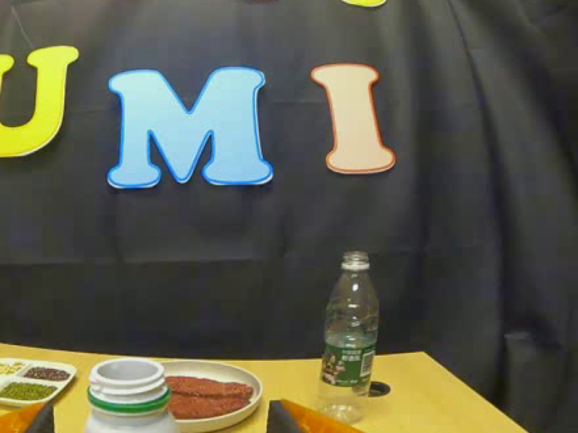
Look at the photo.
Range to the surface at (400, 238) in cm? 87.7
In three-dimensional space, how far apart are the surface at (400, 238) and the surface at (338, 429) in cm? 78.3
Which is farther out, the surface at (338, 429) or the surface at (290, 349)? surface at (290, 349)
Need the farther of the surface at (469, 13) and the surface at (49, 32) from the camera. surface at (469, 13)
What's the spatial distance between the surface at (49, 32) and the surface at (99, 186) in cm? 43.3
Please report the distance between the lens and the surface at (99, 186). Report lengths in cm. 76.5
